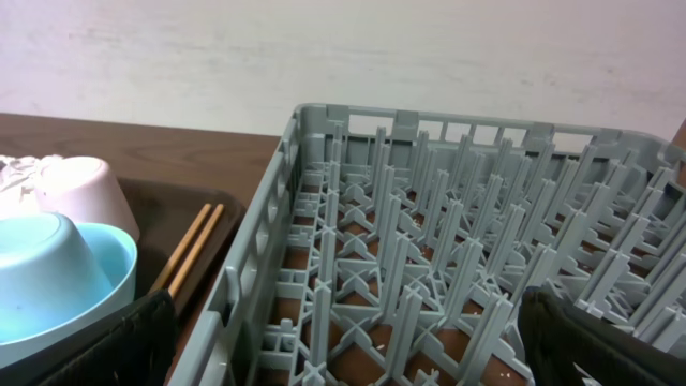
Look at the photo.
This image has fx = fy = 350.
distance from camera to the spot at (492, 169) - 458 millimetres
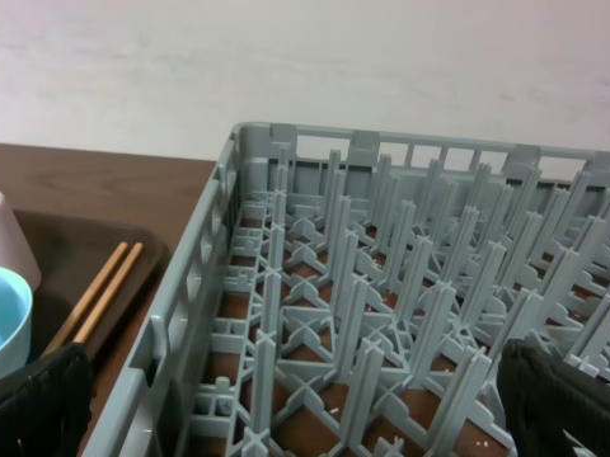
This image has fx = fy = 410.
distance from camera to the spot at (347, 389) - 282 millimetres
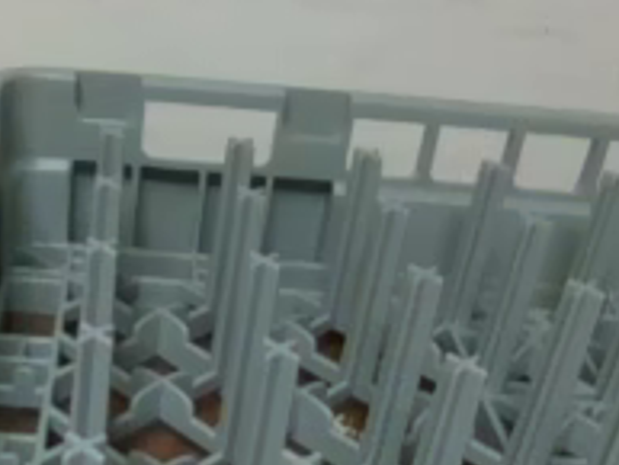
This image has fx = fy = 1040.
distance from camera to the spot at (392, 216) - 450 millimetres
